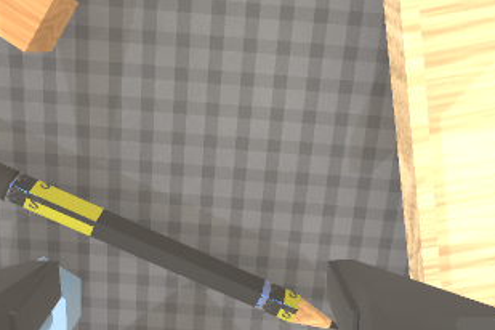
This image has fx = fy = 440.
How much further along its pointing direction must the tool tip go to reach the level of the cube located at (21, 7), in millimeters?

The cube located at (21, 7): 7 millimeters.

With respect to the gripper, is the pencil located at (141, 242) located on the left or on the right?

Left for the pencil located at (141, 242).

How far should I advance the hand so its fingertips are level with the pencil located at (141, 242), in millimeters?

Looks like 14 millimeters.

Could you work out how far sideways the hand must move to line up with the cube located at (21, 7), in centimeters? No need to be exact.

I'd say 4 centimeters left.

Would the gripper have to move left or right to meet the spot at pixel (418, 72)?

Right for the spot at pixel (418, 72).

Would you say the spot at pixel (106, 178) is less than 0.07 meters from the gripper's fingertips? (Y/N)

Y

